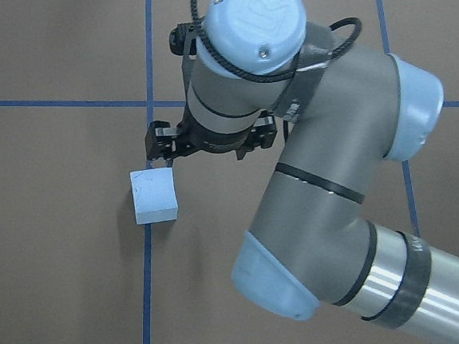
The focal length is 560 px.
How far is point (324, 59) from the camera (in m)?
0.422
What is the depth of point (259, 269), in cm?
43.9
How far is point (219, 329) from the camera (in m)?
0.778
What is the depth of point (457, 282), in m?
0.436
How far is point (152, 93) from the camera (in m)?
0.904
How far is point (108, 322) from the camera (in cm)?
78.2
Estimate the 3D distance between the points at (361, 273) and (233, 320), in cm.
38.2
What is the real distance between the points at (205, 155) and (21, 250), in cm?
31.1
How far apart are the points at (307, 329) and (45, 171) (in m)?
0.449
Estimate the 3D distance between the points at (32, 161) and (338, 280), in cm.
55.6
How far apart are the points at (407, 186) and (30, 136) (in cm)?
59.0
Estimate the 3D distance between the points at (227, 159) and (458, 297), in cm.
46.6
